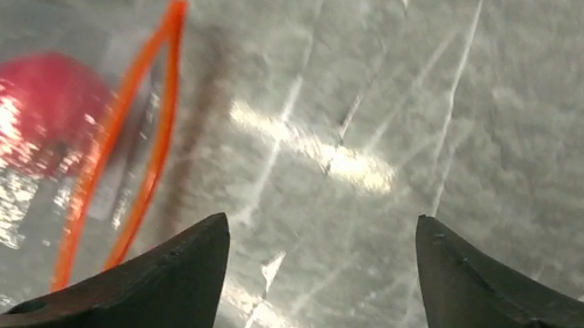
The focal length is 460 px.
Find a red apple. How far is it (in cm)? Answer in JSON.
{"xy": [42, 102], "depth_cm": 25.9}
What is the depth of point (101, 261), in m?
0.319
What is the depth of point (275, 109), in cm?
30.0
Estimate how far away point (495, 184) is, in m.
0.265
